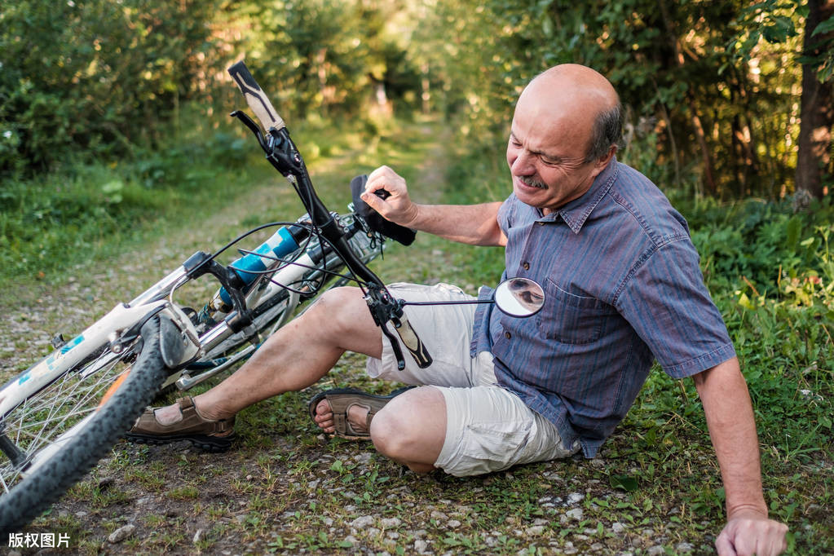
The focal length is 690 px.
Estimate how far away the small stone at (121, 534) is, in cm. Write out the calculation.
Opposite edges: (107, 540), (135, 526)
Actual size ≈ 9.7 cm
Size in the image = √((135 - 107)² + (540 - 526)²) = 31 px
Distance = focal length × actual size / size in the image = 690 × 9.7 / 31 = 215.9 cm
